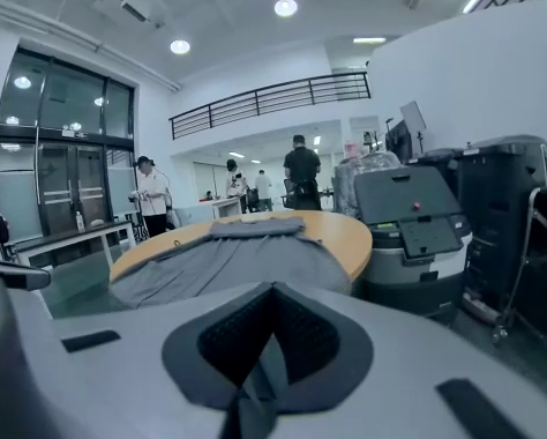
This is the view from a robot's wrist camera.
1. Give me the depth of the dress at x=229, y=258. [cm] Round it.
48
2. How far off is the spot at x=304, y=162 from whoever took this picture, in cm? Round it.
206
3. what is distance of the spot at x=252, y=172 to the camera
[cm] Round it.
799
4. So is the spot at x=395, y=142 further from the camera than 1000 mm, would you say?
Yes
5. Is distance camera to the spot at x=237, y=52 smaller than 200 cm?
No
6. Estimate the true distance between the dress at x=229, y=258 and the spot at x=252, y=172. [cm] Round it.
791
